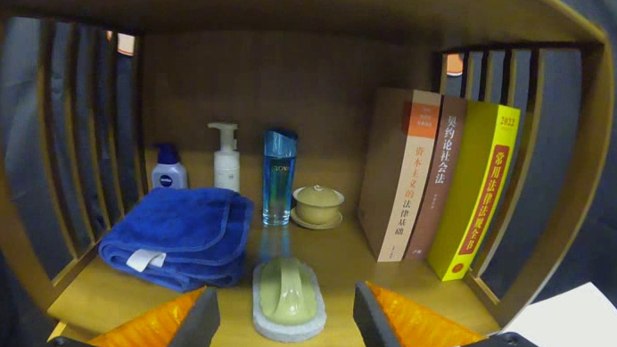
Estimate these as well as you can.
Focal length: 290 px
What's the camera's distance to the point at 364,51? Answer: 47.5 cm
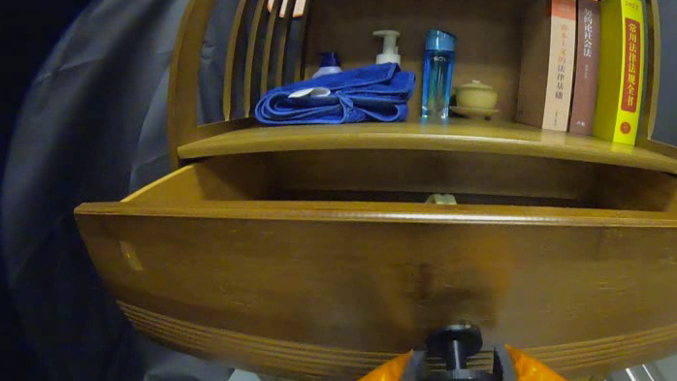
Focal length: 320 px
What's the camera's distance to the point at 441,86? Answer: 51.2 cm
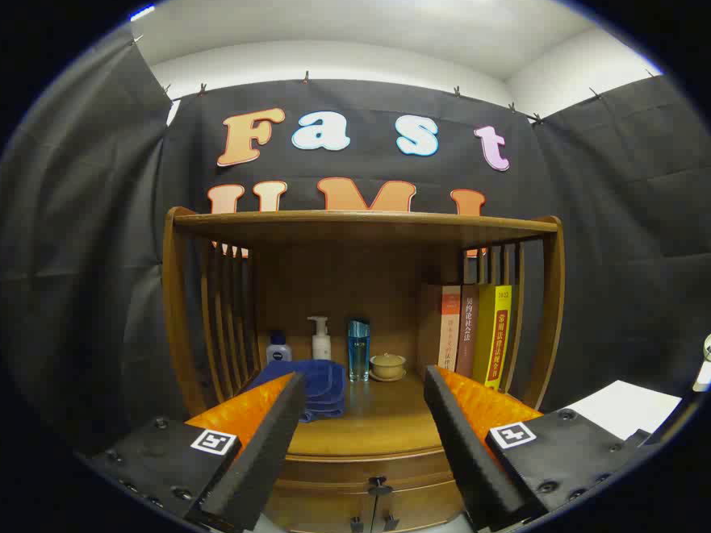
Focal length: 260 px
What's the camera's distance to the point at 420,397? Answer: 49.9 cm
